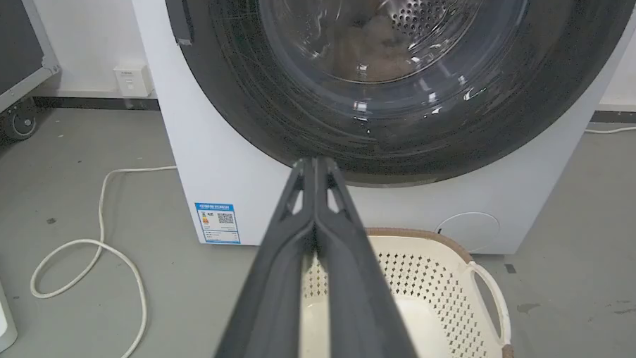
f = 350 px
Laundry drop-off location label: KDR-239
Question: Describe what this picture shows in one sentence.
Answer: A dark gripper points toward a white front-loading washing machine with a round door, with a cream laundry basket on the floor in front of it.

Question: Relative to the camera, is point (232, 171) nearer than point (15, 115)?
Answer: yes

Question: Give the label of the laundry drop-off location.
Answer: KDR-239

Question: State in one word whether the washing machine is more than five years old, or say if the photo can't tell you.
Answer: Unknown

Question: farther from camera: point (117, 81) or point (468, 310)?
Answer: point (117, 81)

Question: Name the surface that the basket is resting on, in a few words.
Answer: A smooth grey floor

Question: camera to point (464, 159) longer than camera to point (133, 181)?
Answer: no

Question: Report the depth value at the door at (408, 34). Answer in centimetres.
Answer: 44.1 cm

